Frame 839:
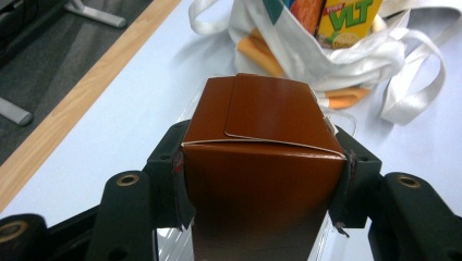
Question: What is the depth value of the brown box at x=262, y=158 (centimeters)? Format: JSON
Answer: {"estimate_cm": 7.5}

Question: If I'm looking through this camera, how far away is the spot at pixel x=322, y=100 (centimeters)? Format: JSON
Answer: {"estimate_cm": 29.6}

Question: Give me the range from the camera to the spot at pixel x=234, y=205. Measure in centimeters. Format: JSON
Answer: {"estimate_cm": 8.7}

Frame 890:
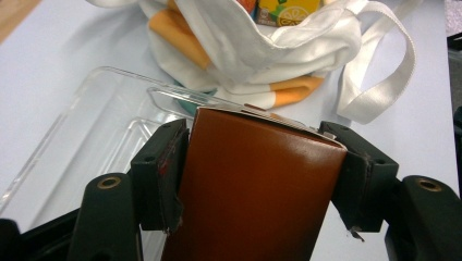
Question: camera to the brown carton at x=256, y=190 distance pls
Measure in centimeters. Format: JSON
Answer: {"estimate_cm": 7.9}

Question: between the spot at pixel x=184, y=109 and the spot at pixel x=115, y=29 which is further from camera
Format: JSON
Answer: {"estimate": "spot at pixel x=115, y=29"}

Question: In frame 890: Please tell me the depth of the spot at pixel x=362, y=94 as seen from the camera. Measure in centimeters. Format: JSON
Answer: {"estimate_cm": 19.8}

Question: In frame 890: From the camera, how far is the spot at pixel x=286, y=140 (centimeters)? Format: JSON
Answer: {"estimate_cm": 7.7}

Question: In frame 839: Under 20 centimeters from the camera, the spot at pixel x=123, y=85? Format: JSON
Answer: {"estimate": false}

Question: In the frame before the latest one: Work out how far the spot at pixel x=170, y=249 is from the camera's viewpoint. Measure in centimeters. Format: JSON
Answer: {"estimate_cm": 24.4}

